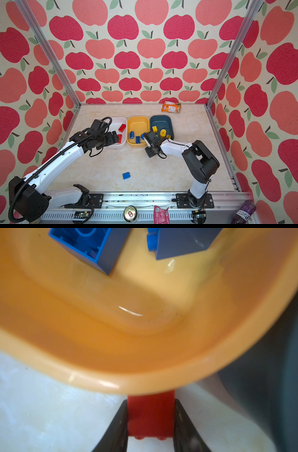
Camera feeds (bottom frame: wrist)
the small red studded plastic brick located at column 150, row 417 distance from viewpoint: 0.084 meters.
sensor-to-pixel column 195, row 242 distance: 0.076 meters.
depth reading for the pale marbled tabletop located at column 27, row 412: 0.107 meters.
